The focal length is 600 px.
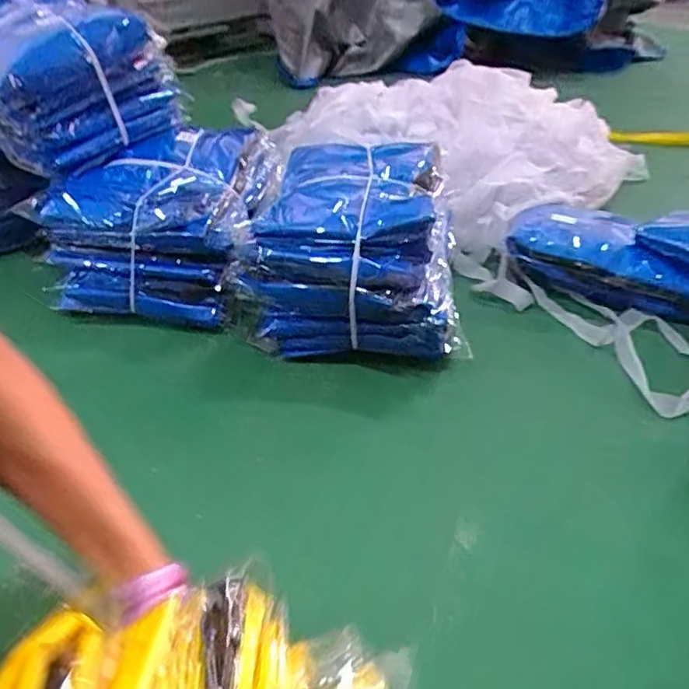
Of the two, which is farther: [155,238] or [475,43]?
[475,43]

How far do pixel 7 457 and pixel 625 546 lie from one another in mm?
611

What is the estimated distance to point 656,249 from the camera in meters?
0.957

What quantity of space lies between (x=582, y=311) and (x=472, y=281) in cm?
18.9

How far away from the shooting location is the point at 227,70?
2.319m

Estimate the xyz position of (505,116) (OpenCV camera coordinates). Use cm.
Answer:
(34.1, -48.2, 126.0)

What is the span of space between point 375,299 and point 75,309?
0.483m

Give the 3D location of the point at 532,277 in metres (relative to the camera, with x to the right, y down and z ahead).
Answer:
(0.326, -0.117, 1.036)

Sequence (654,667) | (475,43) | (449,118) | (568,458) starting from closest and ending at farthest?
(654,667) < (568,458) < (449,118) < (475,43)

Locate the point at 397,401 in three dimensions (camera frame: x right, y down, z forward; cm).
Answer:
(7.3, 7.8, 81.4)

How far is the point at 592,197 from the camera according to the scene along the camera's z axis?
3.988ft

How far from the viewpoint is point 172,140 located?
99.5 cm

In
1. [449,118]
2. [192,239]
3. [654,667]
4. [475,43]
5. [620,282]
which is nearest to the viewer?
[654,667]

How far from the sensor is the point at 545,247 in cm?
98.7

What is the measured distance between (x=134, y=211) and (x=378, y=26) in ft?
5.328

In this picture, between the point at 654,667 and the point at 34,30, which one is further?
the point at 34,30

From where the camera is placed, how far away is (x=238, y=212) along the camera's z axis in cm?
92.1

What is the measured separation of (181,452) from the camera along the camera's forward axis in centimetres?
81.8

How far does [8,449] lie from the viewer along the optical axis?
388 mm

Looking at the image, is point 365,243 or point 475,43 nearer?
point 365,243

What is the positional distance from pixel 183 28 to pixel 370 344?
6.923ft

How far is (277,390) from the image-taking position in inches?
31.90

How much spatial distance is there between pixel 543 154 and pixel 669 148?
0.635m
